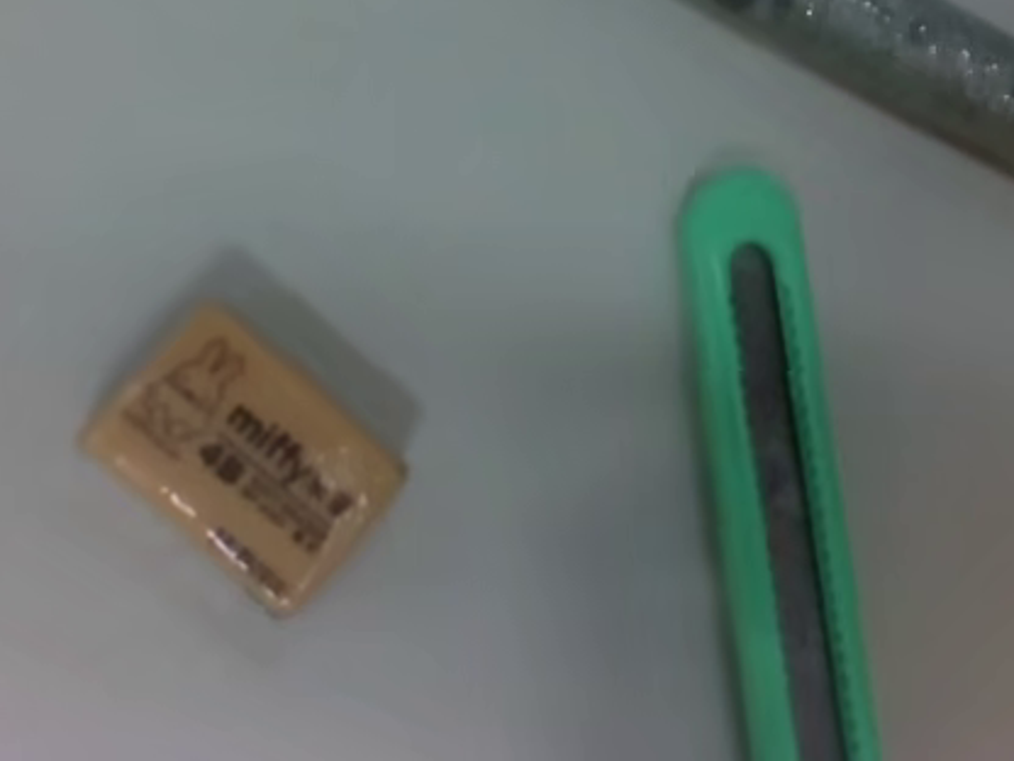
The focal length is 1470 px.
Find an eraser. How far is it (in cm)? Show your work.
Position in the image: (223, 430)
Edge pixels: (147, 367), (354, 548)
Span in the image = √((354 − 147)² + (548 − 367)²) = 275 px
Actual span ≈ 3.1 cm
Distance = focal length × actual span / span in the image = 1470 × 3.1 / 275 = 16.6 cm
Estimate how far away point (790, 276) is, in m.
0.185
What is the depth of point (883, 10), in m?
0.188
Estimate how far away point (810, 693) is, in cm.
17.6
